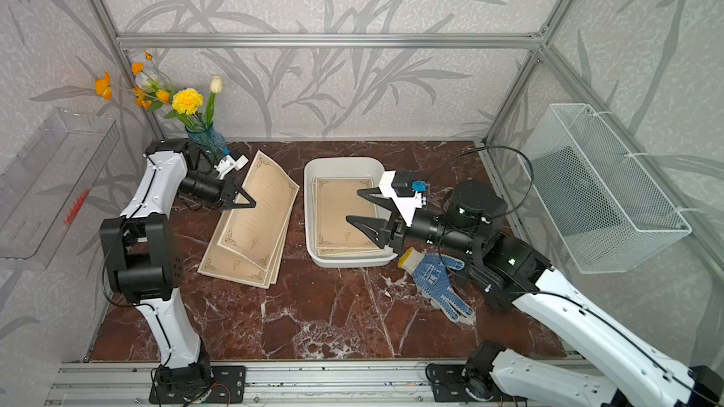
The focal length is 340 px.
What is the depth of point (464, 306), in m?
0.858
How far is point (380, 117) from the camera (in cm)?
121.0
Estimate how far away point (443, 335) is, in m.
0.821
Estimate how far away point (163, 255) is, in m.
0.508
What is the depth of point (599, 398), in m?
0.482
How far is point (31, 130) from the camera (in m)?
0.702
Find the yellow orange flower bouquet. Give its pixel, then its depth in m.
(151, 87), 1.014 m
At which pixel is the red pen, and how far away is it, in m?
(79, 201), 0.684 m
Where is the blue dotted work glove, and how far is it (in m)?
(432, 273), 0.911 m
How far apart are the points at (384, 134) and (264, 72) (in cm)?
48.9
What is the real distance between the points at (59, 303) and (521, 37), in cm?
135.3
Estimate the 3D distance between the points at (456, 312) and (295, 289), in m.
0.407
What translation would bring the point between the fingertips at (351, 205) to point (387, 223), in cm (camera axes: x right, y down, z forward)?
4.7, 2.1, -6.9
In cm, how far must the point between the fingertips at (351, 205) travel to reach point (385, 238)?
8.8
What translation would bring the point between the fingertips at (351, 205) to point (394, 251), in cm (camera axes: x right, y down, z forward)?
6.6, 7.2, -4.1
